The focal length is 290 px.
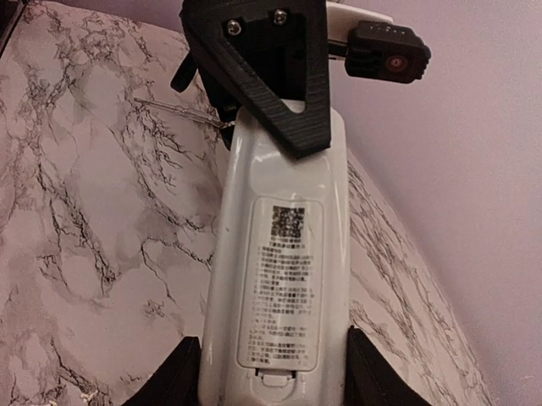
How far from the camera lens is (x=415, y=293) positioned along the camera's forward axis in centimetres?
45.0

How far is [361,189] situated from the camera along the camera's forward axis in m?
0.572

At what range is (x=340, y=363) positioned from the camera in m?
0.080

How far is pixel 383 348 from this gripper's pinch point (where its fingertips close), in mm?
298

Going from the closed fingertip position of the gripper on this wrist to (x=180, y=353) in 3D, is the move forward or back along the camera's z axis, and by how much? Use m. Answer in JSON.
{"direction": "back", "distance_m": 0.017}

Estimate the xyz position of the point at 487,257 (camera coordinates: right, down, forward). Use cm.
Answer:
(47.5, 12.0, 48.9)

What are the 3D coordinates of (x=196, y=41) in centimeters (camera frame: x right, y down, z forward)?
(-2.9, -6.8, 10.8)

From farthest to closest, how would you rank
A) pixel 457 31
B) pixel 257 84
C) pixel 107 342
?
1. pixel 457 31
2. pixel 107 342
3. pixel 257 84

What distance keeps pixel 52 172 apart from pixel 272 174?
0.215m

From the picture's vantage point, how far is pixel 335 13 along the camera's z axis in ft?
0.484

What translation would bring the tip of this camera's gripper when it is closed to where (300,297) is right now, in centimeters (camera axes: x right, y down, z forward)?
(0.8, -2.2, -0.9)

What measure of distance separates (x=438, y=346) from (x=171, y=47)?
0.724m

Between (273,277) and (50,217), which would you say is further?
(50,217)

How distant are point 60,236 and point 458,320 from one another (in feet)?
2.294

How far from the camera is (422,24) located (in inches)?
22.08

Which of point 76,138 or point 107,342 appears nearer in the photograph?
point 107,342

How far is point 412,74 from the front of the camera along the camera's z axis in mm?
165

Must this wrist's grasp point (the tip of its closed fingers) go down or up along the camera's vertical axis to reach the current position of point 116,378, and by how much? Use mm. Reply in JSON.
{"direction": "down", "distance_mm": 64}

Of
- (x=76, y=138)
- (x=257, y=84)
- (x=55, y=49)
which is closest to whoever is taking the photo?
(x=257, y=84)

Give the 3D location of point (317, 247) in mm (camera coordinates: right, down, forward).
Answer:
(17, 15, 92)

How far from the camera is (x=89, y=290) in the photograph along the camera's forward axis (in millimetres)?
175

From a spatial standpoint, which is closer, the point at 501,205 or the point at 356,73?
the point at 356,73

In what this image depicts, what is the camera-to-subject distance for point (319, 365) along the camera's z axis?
77 mm

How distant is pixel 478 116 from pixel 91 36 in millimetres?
757

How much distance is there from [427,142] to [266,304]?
64.6 cm

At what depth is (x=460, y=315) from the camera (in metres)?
0.519

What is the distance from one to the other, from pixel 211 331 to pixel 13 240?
181mm
